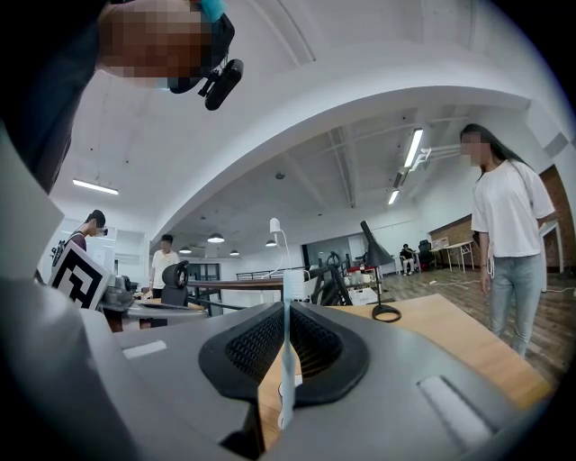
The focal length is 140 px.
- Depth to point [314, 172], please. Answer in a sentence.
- The z-distance from the camera to point [314, 172] is 3.45 m.
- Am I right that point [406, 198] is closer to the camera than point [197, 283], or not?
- no
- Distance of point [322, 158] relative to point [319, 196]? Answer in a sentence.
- The straight-line distance between point [319, 196] and point [322, 158] is 1.67 m.
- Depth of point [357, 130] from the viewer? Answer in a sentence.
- From the viewpoint of this photo, point [357, 130] is 2.14 m away.
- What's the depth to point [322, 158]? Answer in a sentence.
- Seen from the camera, point [322, 158] lies at a depth of 3.00 m.
